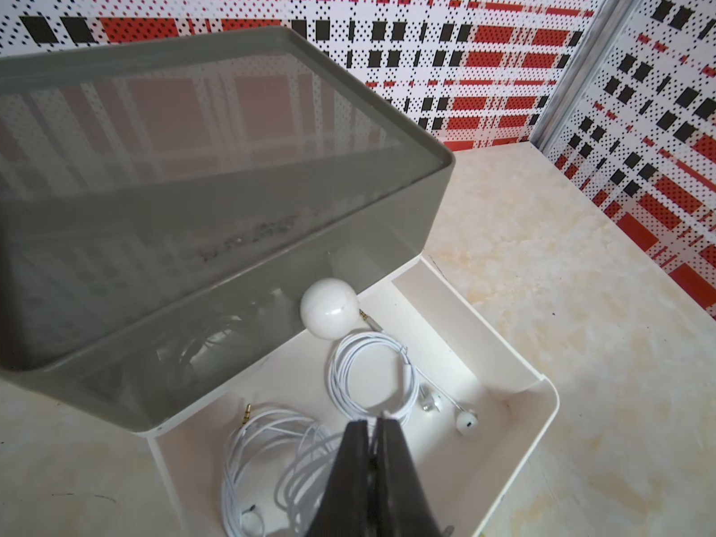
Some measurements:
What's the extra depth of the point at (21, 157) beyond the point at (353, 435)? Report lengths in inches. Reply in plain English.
From the camera, the point at (21, 157) is more distant than the point at (353, 435) by 2.4 inches.
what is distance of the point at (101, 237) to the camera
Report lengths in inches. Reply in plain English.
The point at (101, 237) has a depth from the camera of 4.9 inches.
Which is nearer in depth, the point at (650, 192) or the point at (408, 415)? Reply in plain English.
In this photo, of the point at (650, 192) and the point at (408, 415), the one closer to the camera is the point at (408, 415).
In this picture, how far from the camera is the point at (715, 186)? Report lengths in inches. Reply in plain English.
The range from the camera to the point at (715, 186) is 16.6 inches.
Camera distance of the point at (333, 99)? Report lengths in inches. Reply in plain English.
The point at (333, 99) appears at a camera distance of 8.4 inches.
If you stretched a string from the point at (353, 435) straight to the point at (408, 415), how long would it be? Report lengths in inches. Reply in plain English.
The point at (353, 435) and the point at (408, 415) sit about 5.8 inches from each other.
